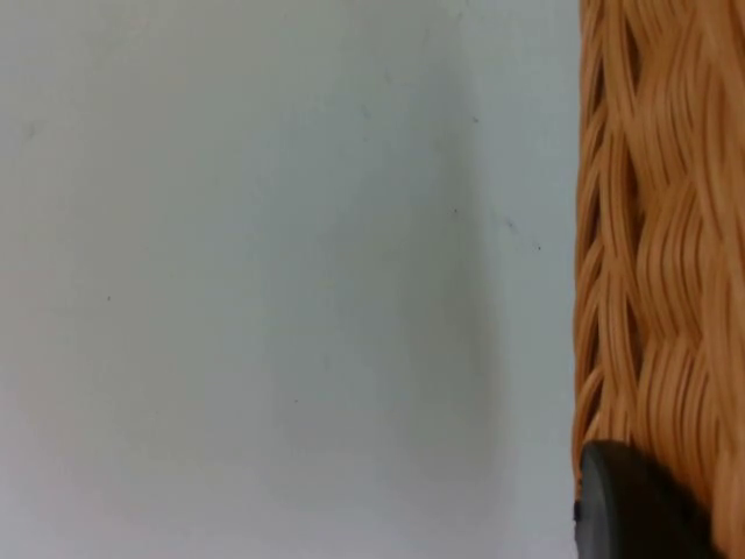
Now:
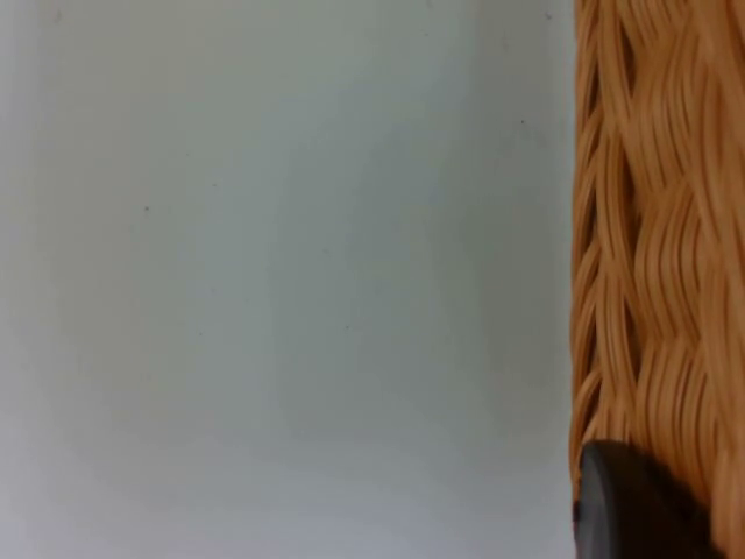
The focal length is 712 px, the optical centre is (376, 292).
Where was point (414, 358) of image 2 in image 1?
[362, 428]
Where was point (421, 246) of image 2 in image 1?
[366, 324]
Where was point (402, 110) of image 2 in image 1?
[346, 203]
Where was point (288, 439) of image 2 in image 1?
[241, 509]
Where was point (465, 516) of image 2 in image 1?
out of view
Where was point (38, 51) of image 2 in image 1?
[14, 160]
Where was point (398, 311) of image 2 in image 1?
[346, 385]
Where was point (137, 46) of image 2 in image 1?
[104, 153]
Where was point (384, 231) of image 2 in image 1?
[331, 311]
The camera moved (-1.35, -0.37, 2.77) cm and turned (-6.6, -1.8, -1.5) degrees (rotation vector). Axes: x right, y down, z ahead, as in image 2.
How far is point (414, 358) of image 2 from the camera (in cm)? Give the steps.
In image 1: (362, 428)
Lens distortion: small
With the camera's turn undone = (362, 428) rotated by (6.6, 1.8, 1.5) degrees = (382, 344)
Parallax in x = 382 - 414 = -32 px
Pixels from centre = 382 - 376 = 6 px
Depth = (focal length × move right - pixels from centre × move ahead) / parallax = (712 × (-1.35) - 6 × 2.77) / (-32) = (-961.2 - 16.62) / (-32) = -977.82 / (-32) = 30.6 cm
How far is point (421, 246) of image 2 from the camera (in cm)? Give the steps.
In image 1: (366, 324)
Lens distortion: small
With the camera's turn undone = (366, 324) rotated by (6.6, 1.8, 1.5) degrees = (389, 242)
Parallax in x = 389 - 421 = -32 px
Pixels from centre = 389 - 376 = 13 px
Depth = (focal length × move right - pixels from centre × move ahead) / parallax = (712 × (-1.35) - 13 × 2.77) / (-32) = (-961.2 - 36.01) / (-32) = -997.21 / (-32) = 31.2 cm
